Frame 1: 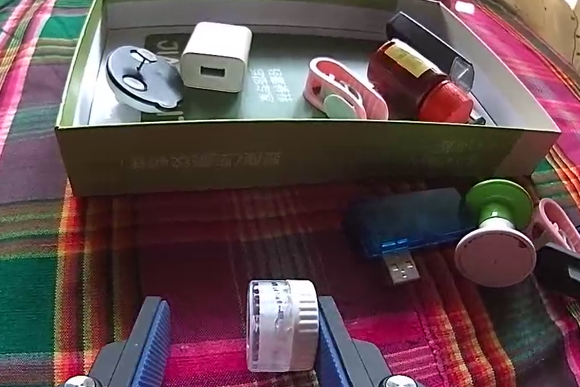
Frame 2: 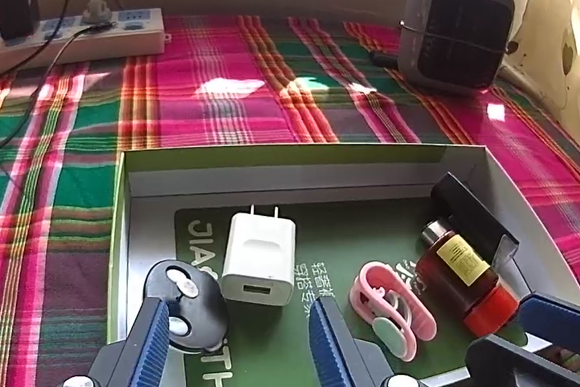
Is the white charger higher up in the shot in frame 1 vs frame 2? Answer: yes
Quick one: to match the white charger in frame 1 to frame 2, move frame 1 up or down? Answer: down
